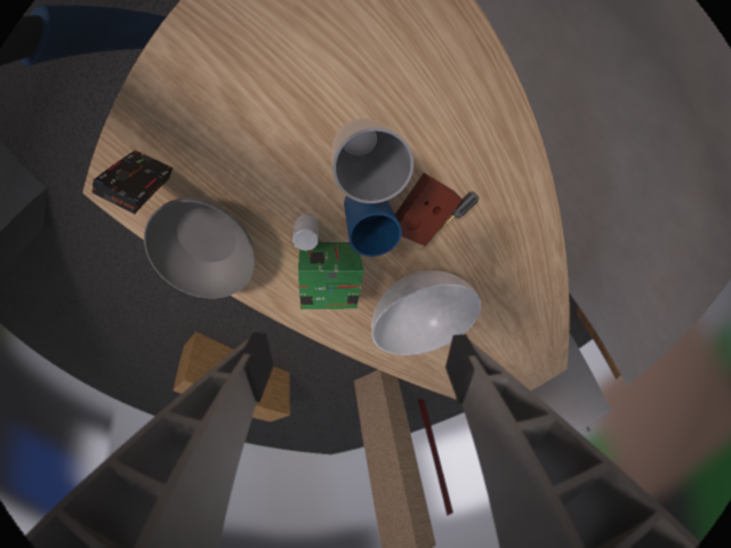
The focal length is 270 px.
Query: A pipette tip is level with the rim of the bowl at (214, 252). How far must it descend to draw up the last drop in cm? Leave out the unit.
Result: 4.2
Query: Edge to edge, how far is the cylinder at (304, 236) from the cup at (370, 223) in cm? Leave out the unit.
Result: 3.9
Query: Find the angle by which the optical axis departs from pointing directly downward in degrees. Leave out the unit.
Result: 44
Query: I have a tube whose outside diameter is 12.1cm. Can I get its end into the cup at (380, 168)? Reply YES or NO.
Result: NO
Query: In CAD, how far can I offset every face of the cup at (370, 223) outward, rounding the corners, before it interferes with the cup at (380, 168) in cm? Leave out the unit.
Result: 2.6
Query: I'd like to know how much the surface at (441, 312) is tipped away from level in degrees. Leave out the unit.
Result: 48
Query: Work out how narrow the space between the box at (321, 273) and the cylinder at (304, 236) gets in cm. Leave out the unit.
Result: 1.2
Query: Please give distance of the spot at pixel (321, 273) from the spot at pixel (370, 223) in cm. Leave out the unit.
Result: 9.4
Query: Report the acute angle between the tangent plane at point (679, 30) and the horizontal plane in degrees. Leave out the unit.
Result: 90
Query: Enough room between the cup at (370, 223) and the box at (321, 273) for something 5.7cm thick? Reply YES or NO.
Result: NO
